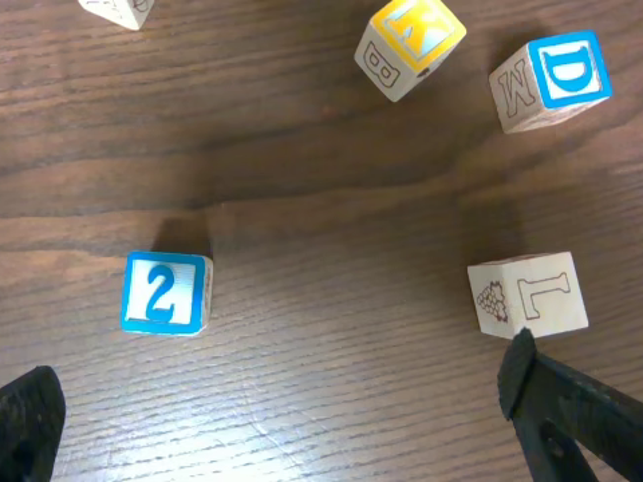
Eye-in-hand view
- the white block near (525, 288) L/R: right
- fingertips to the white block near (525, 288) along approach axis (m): 0.075
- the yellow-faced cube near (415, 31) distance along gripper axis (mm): 126
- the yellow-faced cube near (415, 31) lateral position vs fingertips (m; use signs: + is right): 0.058
